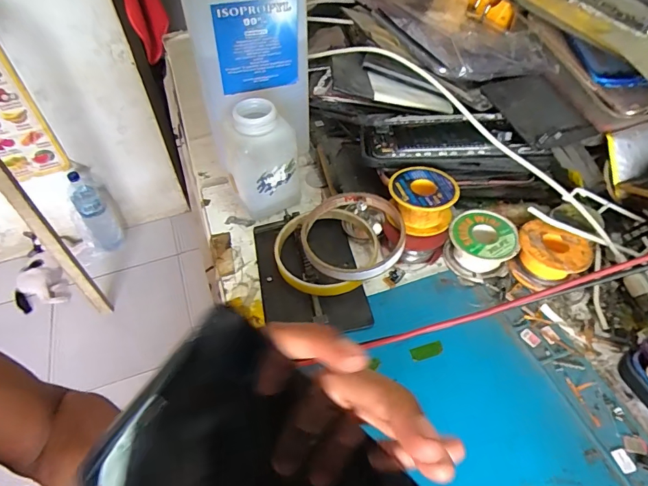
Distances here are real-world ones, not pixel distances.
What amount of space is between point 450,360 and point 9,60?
1.386 meters

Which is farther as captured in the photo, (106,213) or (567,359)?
(106,213)

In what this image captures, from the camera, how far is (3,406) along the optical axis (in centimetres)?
29.2

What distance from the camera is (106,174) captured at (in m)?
1.482

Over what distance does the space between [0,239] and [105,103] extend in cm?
68.5

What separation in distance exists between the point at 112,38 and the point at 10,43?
9.92 inches

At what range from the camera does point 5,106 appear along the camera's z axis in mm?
1228

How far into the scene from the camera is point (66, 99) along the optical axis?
1252 millimetres

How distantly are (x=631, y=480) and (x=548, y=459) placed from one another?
0.150 feet

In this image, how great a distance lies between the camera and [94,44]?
1221mm

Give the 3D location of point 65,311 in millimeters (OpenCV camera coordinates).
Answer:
(-881, 235, 1449)

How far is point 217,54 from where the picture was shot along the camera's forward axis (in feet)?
1.169

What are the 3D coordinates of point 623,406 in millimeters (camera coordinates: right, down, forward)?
(196, 107, 278)

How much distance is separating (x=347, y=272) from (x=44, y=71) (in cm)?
128.7

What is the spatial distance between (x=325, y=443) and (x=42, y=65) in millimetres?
1385

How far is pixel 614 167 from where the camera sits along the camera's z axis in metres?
0.367

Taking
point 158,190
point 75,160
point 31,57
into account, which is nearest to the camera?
point 31,57

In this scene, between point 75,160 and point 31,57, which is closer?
point 31,57

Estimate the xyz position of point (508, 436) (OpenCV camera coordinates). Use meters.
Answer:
(0.116, 0.122, 0.268)

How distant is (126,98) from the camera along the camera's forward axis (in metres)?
1.309

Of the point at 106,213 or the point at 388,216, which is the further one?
the point at 106,213

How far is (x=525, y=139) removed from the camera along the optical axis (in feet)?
1.162

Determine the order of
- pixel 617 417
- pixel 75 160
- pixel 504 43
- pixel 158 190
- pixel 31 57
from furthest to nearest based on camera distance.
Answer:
pixel 158 190
pixel 75 160
pixel 31 57
pixel 504 43
pixel 617 417
